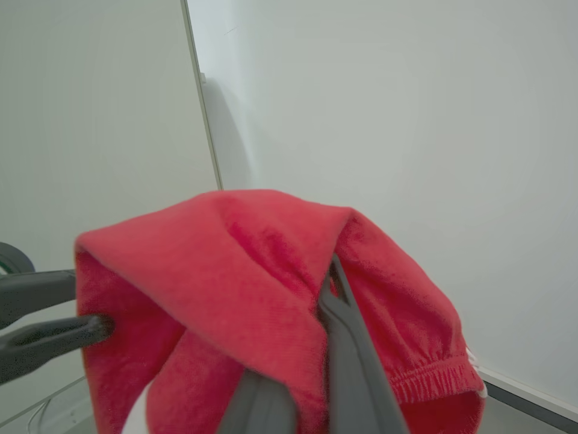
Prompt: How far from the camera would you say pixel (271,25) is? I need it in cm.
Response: 79.1

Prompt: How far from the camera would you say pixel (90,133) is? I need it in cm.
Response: 56.4

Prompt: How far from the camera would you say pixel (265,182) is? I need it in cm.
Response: 105.1

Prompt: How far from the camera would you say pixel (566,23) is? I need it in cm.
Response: 36.0

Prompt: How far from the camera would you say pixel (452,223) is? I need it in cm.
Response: 57.0

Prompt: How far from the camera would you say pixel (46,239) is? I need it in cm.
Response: 50.4

